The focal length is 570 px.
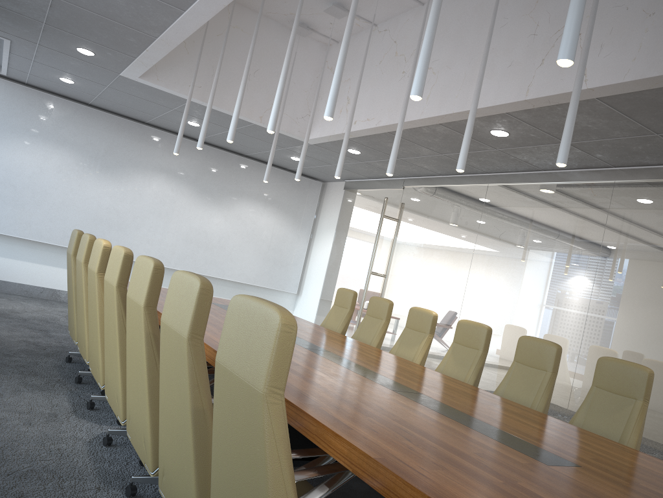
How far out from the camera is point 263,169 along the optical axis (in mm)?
11784

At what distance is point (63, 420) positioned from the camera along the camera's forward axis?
4.38 m

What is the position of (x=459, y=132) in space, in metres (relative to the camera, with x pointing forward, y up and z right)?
(6.75, 1.37, 1.50)

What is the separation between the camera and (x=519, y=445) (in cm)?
299

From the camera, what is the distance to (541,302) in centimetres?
722

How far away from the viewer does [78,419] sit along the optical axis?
4470 mm

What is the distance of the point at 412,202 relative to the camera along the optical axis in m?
9.88

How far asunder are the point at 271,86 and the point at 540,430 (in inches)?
256

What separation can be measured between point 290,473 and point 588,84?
422 cm

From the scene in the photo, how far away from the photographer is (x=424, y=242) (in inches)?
369

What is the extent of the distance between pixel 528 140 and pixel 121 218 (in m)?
7.26

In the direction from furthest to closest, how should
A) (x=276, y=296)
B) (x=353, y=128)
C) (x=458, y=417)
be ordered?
(x=276, y=296), (x=353, y=128), (x=458, y=417)

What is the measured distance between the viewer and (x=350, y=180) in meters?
11.7

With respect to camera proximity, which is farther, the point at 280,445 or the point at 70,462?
the point at 70,462

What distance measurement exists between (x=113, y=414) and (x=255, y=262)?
7160 mm

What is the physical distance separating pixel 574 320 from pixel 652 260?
1.11 m

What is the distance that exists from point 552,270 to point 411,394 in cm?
417

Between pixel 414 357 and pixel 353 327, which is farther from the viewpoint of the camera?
pixel 353 327

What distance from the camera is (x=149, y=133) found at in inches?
416

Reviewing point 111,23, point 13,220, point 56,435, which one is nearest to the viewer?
point 56,435

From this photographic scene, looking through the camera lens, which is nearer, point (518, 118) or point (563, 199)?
point (518, 118)

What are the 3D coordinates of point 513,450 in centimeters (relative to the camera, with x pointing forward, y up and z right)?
(284, -99, 90)

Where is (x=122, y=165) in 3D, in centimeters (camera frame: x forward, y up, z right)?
(1038, 152, -378)
